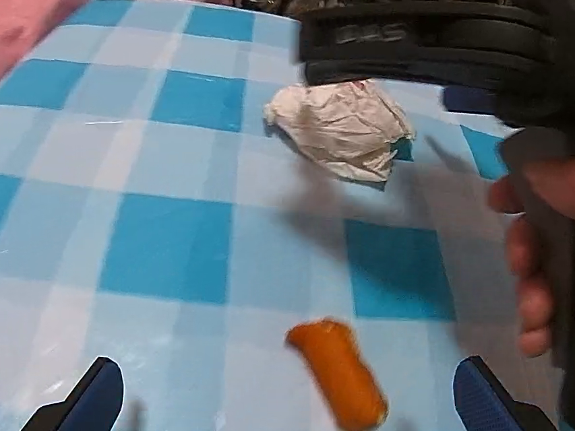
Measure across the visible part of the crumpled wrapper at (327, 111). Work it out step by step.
Actual size ≈ 7.4 cm
Endpoints: (290, 86), (395, 157)
Size in the image = sqrt((395 - 290)^2 + (157 - 86)^2) = 127 px
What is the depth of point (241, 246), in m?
0.187
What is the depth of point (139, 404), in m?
0.135
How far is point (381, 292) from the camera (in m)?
0.190
